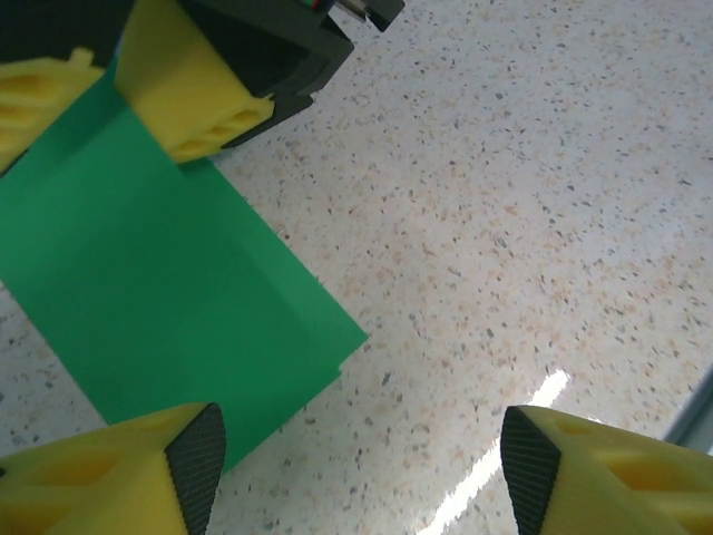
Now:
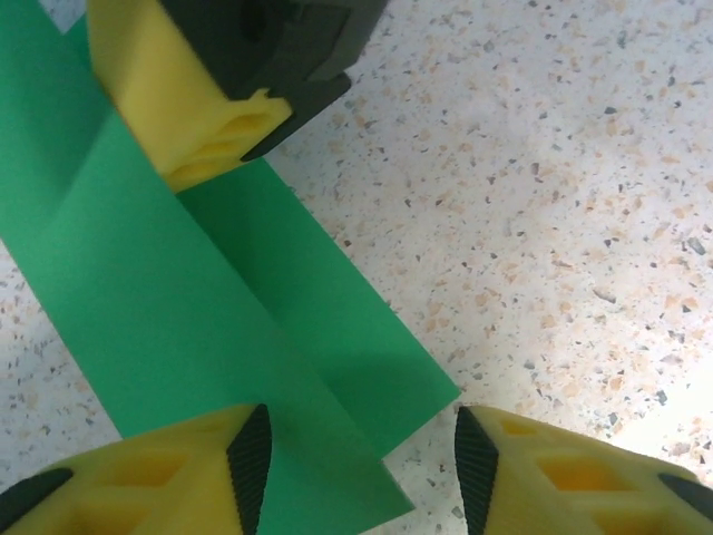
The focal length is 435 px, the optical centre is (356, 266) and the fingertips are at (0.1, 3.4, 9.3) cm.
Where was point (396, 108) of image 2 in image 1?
[321, 150]
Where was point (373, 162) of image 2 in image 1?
[305, 183]
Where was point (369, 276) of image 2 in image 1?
[303, 260]
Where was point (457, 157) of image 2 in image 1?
[362, 184]
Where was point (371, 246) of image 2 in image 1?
[304, 239]
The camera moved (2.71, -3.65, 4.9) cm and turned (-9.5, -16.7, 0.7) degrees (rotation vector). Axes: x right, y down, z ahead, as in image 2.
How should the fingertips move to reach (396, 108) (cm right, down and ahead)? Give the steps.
In image 1: (321, 150)
Lens distortion: small
Without the rotation = (321, 150) rotated by (9.5, 16.7, -0.7) degrees = (449, 64)
Parallax in x = 449 - 396 = 53 px
Pixels from centre = 449 - 356 = 93 px
Depth = (focal length * move right - pixels from centre * move ahead) / parallax = (435 * 2.71 - 93 * 4.9) / 53 = (1178.85 - 455.7) / 53 = 723.15 / 53 = 13.6 cm
Right of the camera = (x - centre x) * depth / focal length = (396 - 356) * 13.6 / 435 = 1.3 cm
Down from the camera = (y - centre y) * depth / focal length = (108 - 266) * 13.6 / 435 = -4.9 cm
Offset = (right, down, depth) - fingertips = (1.3, -4.9, 13.6) - (0.1, 3.4, 9.3) = (1.2, -8.3, 4.3) cm
Would the fingertips close on that exact spot? no
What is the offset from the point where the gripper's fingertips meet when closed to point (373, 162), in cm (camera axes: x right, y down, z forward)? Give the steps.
In image 1: (305, 183)
Lens distortion: small
Without the rotation = (305, 183) rotated by (9.5, 16.7, -0.7) degrees = (432, 103)
Parallax in x = 432 - 373 = 59 px
Pixels from centre = 432 - 356 = 76 px
Depth = (focal length * move right - pixels from centre * move ahead) / parallax = (435 * 2.71 - 76 * 4.9) / 59 = (1178.85 - 372.4) / 59 = 806.45 / 59 = 13.7 cm
Right of the camera = (x - centre x) * depth / focal length = (373 - 356) * 13.7 / 435 = 0.5 cm
Down from the camera = (y - centre y) * depth / focal length = (162 - 266) * 13.7 / 435 = -3.3 cm
Offset = (right, down, depth) - fingertips = (0.5, -3.3, 13.7) - (0.1, 3.4, 9.3) = (0.4, -6.7, 4.4) cm
Would the fingertips close on that exact spot? no
